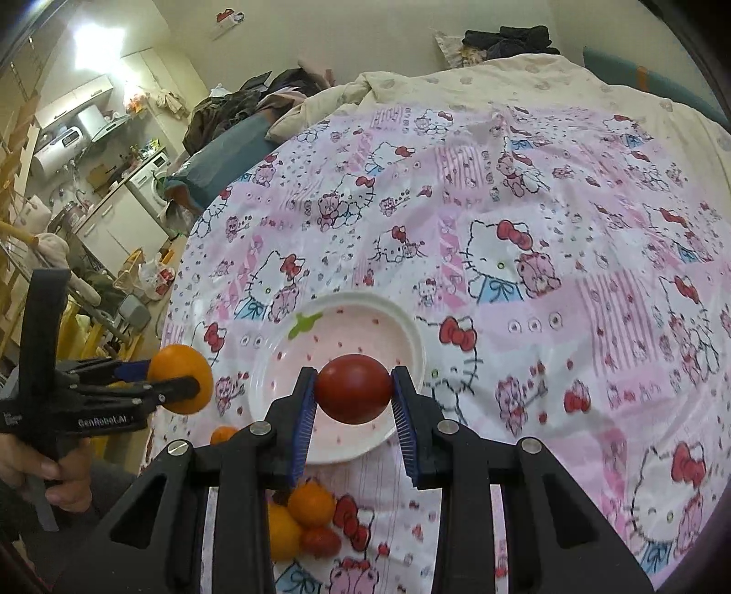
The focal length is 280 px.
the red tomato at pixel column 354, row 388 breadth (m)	0.03
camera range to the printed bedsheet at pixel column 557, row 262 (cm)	25
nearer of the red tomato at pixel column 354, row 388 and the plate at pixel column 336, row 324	red tomato
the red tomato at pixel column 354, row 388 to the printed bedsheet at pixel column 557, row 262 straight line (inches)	11
